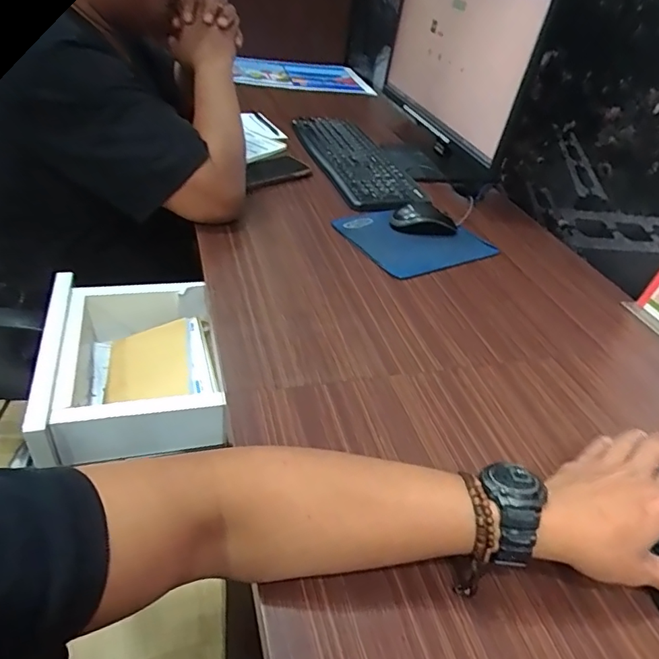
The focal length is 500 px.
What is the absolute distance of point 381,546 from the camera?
32.8 centimetres

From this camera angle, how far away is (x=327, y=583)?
35.0 centimetres

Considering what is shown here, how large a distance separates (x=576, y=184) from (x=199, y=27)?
67.4 cm

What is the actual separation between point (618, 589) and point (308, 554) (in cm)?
24.5

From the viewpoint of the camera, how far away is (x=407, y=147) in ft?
3.47

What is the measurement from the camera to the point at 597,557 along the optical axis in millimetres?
331

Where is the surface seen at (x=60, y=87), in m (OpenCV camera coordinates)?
(-0.369, -0.332, 0.679)

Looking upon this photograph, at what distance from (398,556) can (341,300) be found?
0.35 m

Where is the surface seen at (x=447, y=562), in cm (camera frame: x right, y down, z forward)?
(8.9, 17.6, 37.4)

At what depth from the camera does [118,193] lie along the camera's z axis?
2.401 ft

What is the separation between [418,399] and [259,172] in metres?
0.57

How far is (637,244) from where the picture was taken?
744 mm

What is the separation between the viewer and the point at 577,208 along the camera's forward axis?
0.86m

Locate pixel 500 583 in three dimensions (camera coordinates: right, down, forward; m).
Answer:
(0.126, 0.188, 0.365)

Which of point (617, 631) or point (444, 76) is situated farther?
point (444, 76)

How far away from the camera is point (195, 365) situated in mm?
630

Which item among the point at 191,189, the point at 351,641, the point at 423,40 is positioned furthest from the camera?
the point at 423,40

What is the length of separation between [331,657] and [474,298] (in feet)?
1.57

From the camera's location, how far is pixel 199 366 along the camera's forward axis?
0.64 metres

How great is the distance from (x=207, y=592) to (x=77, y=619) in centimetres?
91.3

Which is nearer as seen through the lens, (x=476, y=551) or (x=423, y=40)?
(x=476, y=551)

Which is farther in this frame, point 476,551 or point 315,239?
point 315,239

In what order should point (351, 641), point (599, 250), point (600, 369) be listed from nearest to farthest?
point (351, 641) → point (600, 369) → point (599, 250)
